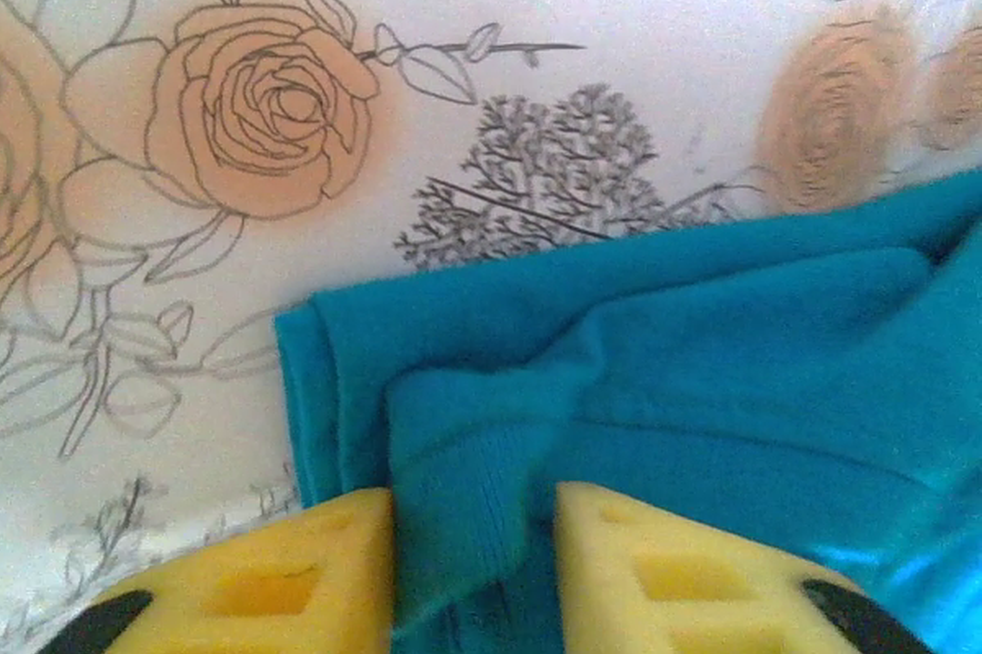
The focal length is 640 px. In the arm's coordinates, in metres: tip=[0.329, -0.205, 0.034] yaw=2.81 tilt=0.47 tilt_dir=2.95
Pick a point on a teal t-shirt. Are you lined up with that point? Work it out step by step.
Teal t-shirt: pixel (720, 381)
Where the gripper would land: (476, 518)
Error right in the image ≈ 0.047 m
Error up in the image ≈ 0.010 m
Image right, in the arm's axes = (cos(yaw), sin(yaw)) = (cos(2.81), sin(2.81)) = (-0.946, 0.326)
Image up, in the arm's axes = (-sin(yaw), cos(yaw)) = (-0.326, -0.946)
Move = error right × image right + error up × image up = 0.047 × (-0.946, 0.326) + 0.010 × (-0.326, -0.946) = (-0.048, 0.006) m
New position = tip + move = (0.329, -0.205) + (-0.048, 0.006) = (0.281, -0.199) m
Length of the move = √((-0.048)² + 0.006²) = 0.048 m
Lined up (within 0.02 m)? 0.048 ≥ 0.02, so no
